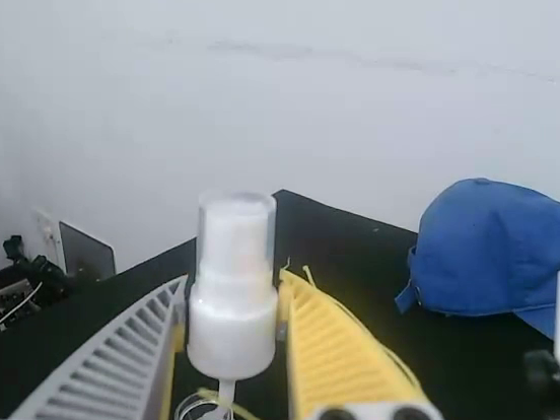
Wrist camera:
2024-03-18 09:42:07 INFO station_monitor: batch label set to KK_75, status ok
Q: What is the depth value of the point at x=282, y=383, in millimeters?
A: about 418 mm
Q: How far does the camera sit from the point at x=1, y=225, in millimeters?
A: about 1688 mm
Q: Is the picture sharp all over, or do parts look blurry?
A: It looks somewhat soft overall, with the nearest parts of the gripper blurry.
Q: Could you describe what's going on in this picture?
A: A gripper with one grey and one yellow ribbed finger is holding a white pump or spray top with a clear cover over a black table. A blue baseball cap sits on the right side of the table, with a plain white wall behind it. Off to the left, past the table, there is a flat grey panel and some dark equipment with cables.
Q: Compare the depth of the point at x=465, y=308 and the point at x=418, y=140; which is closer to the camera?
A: the point at x=465, y=308
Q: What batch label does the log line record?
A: KK_75
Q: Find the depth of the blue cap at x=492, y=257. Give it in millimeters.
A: about 468 mm
